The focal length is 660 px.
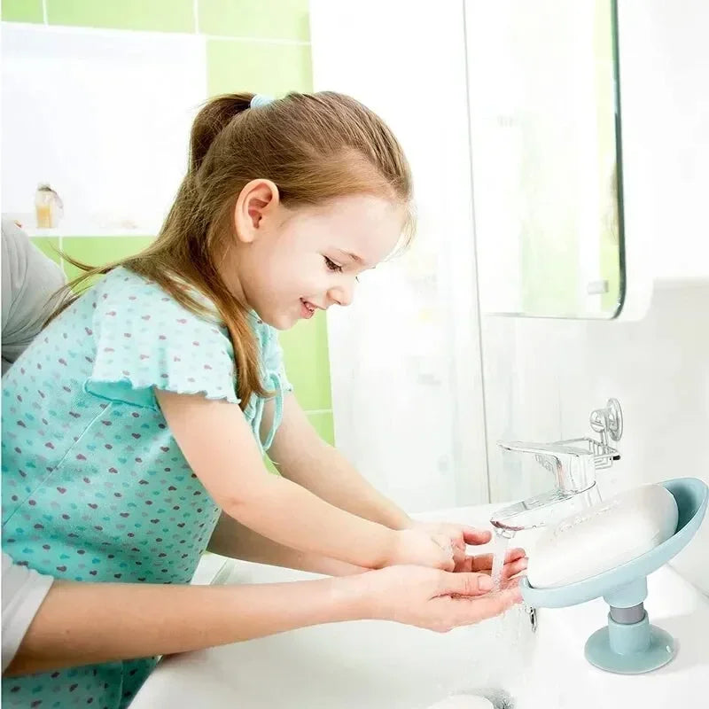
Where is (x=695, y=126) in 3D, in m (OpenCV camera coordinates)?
(0.22, -0.15, 0.44)

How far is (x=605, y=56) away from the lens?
0.50 meters

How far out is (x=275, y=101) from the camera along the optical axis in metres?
0.68

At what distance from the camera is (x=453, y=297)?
3.88 feet

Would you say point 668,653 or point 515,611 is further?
point 515,611

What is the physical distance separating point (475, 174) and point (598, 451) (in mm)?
614

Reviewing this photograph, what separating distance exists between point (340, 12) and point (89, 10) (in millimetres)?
431

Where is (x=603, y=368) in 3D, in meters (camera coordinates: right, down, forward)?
(0.28, 0.02, 0.76)

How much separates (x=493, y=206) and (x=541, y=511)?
0.55 metres

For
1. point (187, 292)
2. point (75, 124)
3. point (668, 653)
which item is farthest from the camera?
point (75, 124)

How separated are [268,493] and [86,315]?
0.24 meters

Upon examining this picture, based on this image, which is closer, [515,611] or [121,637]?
[121,637]

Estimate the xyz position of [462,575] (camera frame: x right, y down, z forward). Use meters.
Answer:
(0.10, 0.20, 0.60)

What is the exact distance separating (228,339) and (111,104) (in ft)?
2.47

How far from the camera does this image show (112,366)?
0.54m

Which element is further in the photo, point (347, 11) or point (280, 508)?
point (347, 11)

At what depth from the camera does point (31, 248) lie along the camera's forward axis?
0.79 metres

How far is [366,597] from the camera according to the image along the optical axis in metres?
0.55

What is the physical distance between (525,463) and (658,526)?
597 millimetres

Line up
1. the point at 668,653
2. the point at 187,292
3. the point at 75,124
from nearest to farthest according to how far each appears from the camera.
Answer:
the point at 668,653 < the point at 187,292 < the point at 75,124

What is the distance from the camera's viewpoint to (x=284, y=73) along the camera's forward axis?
1.18 metres

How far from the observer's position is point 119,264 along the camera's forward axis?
670 millimetres

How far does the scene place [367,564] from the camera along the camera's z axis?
620mm
